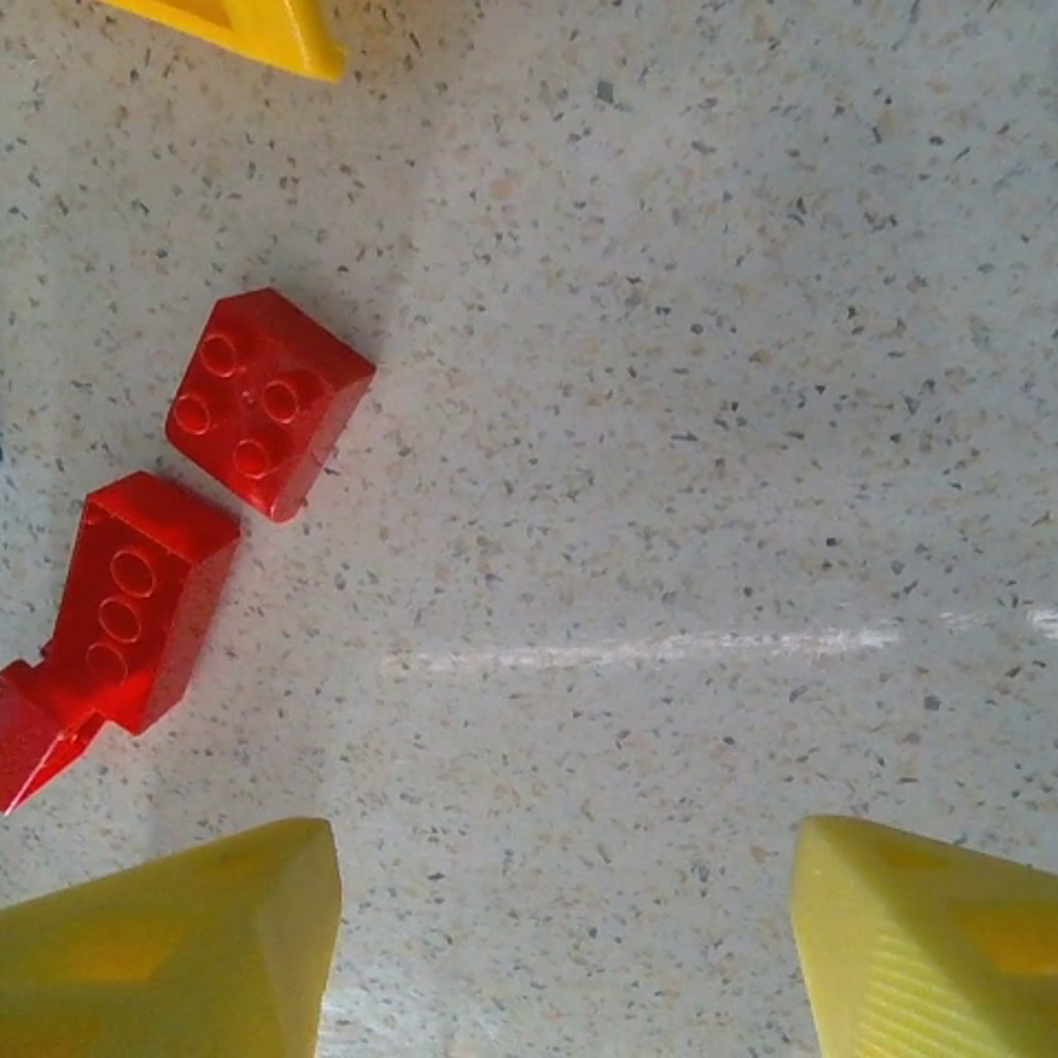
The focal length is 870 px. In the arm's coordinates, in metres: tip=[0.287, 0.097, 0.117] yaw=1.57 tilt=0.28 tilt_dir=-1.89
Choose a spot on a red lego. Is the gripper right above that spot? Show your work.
Red lego: pixel (270, 395)
Spot straight below the gripper: (690, 522)
Gap right in the image ≈ -0.086 m
Gap up in the image ≈ 0.030 m
Image right, in the arm's axes = (cos(yaw), sin(yaw)) = (cos(1.57), sin(1.57)) = (0.001, 1.000)
Image up, in the arm's axes = (-sin(yaw), cos(yaw)) = (-1.000, 0.001)
Move = gap right · image right + gap up · image up = -0.086 · (0.001, 1.000) + 0.030 · (-1.000, 0.001) = (-0.030, -0.086) m
Goal = tip + move = (0.287, 0.097) + (-0.030, -0.086) = (0.257, 0.011) m
Distance to move = √((-0.030)² + (-0.086)²) = 0.091 m
Lined up (within 0.02 m)? 0.091 ≥ 0.02, so no
